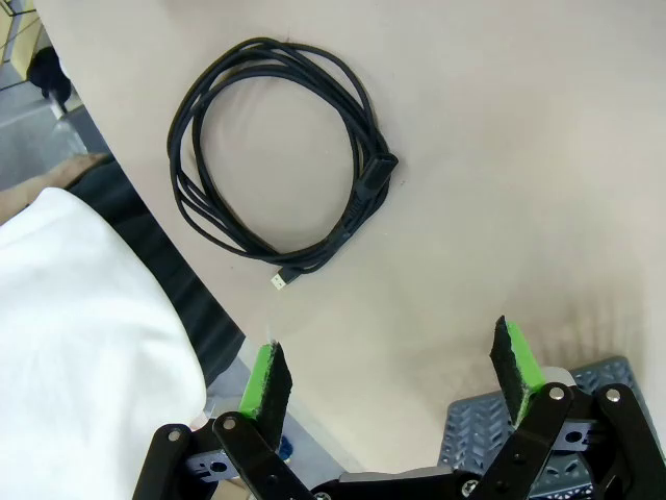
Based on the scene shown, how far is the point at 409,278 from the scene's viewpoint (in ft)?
0.986

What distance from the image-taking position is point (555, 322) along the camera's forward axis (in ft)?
0.927

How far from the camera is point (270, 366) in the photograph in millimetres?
127

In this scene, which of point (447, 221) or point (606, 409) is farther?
point (447, 221)

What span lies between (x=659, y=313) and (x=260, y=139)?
374mm

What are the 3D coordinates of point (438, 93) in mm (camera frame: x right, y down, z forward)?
(67, -105, 221)

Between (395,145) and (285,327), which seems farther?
(285,327)

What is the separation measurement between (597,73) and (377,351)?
300 millimetres

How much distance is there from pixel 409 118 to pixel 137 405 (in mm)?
357

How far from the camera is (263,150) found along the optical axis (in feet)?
0.906

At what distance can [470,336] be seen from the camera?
31.5cm

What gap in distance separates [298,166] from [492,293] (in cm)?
18.3

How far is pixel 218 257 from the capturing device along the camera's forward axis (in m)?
0.346

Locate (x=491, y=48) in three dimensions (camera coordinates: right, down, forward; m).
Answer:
(0.097, -0.129, 0.196)

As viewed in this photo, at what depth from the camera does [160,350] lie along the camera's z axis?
1.169 ft

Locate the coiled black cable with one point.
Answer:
[276,151]

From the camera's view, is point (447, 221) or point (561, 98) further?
point (447, 221)

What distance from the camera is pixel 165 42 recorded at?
0.246 m
